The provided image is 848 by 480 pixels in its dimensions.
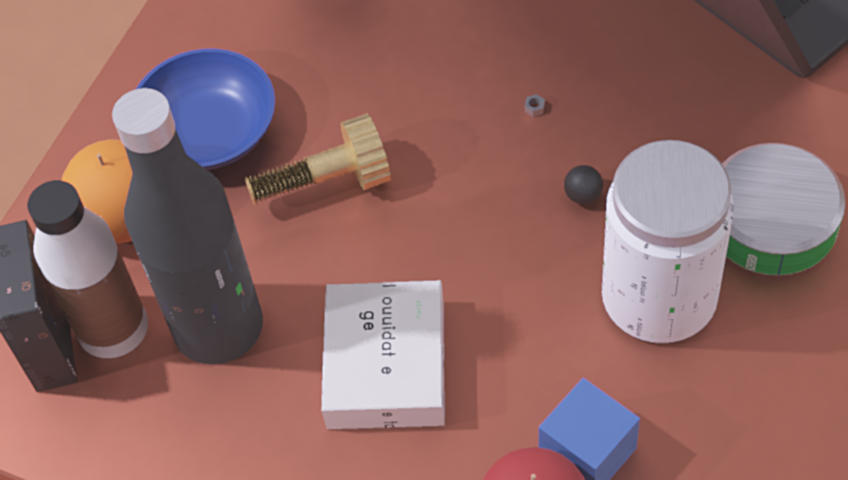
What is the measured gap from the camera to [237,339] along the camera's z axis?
3.311 feet

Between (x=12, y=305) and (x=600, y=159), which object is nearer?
(x=12, y=305)

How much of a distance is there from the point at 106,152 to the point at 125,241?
61 millimetres

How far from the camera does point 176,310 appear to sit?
969mm

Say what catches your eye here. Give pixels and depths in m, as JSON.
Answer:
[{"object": "jar", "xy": [666, 240], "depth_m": 0.909}, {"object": "box", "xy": [32, 313], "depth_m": 0.946}]

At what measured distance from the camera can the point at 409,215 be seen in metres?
1.075

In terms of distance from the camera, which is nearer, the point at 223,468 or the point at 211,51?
the point at 223,468

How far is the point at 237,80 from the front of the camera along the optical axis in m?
1.131

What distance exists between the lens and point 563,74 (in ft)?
3.705

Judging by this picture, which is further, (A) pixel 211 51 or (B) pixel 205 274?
(A) pixel 211 51

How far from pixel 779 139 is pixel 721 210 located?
0.651 feet

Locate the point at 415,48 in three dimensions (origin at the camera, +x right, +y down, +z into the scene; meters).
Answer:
(-0.006, -0.138, 1.151)

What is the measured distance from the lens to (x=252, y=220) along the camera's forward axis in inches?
42.57

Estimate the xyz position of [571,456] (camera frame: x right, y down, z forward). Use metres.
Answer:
(0.086, 0.127, 0.936)

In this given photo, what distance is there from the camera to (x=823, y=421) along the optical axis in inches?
38.42

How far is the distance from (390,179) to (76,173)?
20.6 centimetres

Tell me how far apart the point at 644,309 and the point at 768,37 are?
221mm

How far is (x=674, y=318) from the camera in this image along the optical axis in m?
0.979
